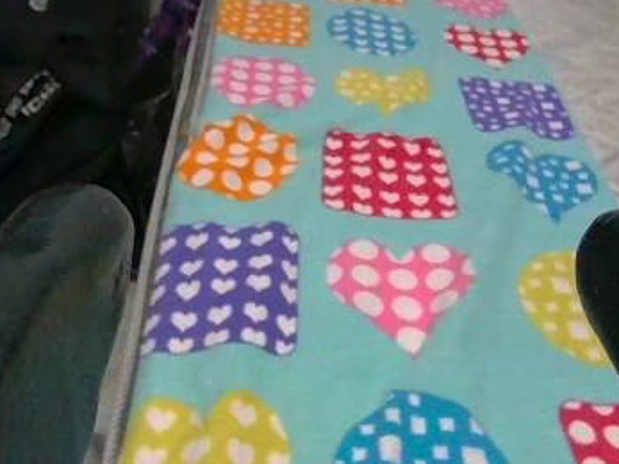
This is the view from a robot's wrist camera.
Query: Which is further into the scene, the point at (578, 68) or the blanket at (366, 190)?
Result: The point at (578, 68).
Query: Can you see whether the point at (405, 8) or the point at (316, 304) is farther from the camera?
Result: The point at (405, 8).
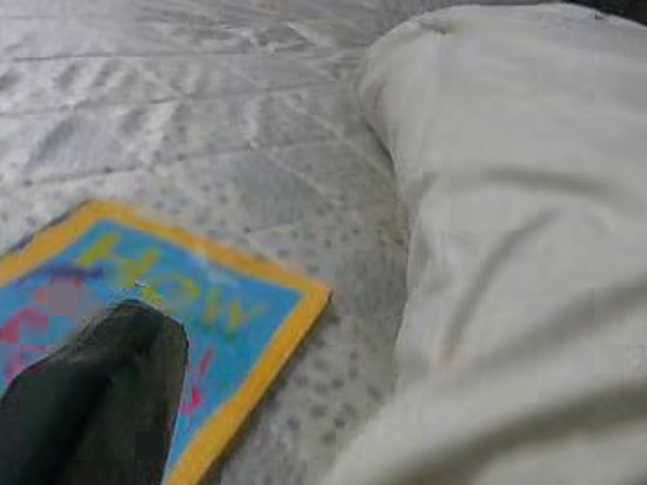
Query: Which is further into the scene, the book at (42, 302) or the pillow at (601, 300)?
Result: The book.
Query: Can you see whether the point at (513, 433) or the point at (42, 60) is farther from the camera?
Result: The point at (42, 60).
